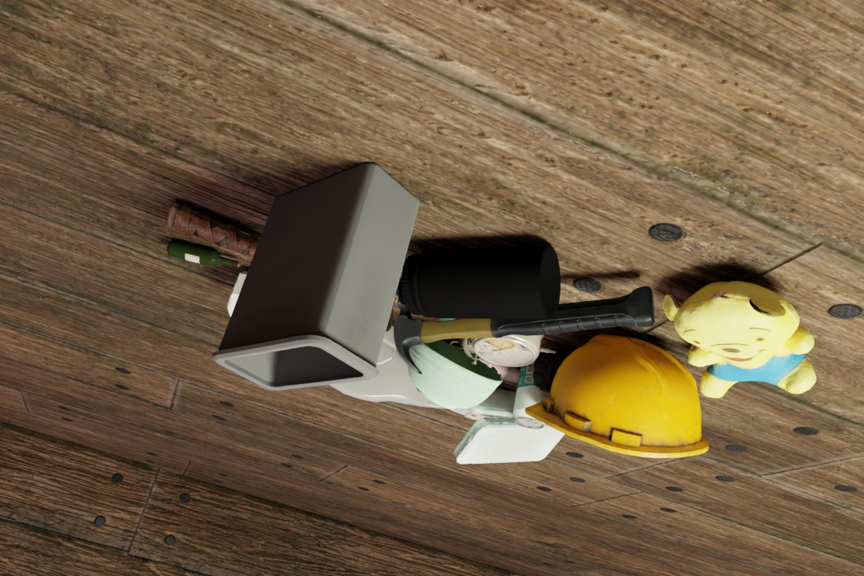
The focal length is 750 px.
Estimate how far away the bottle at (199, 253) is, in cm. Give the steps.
Opposite edges: (167, 246), (240, 264)
Actual span across the line of sight ≈ 10.8 cm
Span in pixels = √((240 − 167)² + (264 − 246)²) = 75 px
Depth = focal length × actual span / span in pixels = 750 × 10.8 / 75 = 108.0 cm
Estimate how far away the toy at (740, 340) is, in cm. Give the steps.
Opposite edges: (680, 337), (813, 337)
Actual span across the line of sight ≈ 15.8 cm
Span in pixels = 813 − 680 = 133 px
Depth = focal length × actual span / span in pixels = 750 × 15.8 / 133 = 89.1 cm
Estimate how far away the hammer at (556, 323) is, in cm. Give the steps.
Opposite edges: (395, 335), (653, 305)
Actual span across the line of sight ≈ 32.3 cm
Span in pixels = √((653 − 395)² + (335 − 305)²) = 260 px
Depth = focal length × actual span / span in pixels = 750 × 32.3 / 260 = 93.2 cm
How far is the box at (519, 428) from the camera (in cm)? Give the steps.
Opposite edges: (456, 461), (544, 393)
Actual span across the line of sight ≈ 18.4 cm
Span in pixels = √((544 − 456)² + (461 − 393)²) = 111 px
Depth = focal length × actual span / span in pixels = 750 × 18.4 / 111 = 124.3 cm
